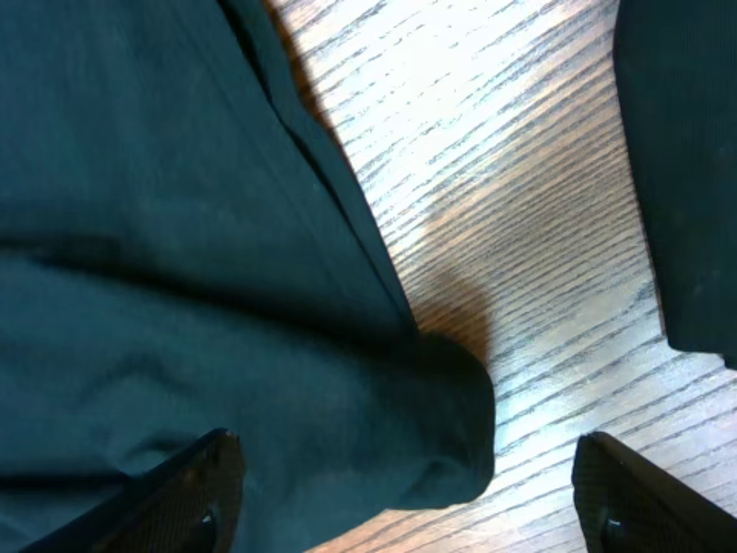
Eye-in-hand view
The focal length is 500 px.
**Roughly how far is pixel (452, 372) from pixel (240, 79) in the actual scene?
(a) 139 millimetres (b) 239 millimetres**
a

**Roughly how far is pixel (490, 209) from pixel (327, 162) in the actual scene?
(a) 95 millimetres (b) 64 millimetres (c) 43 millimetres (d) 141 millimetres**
b

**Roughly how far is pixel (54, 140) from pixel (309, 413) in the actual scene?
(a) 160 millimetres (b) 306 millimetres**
a

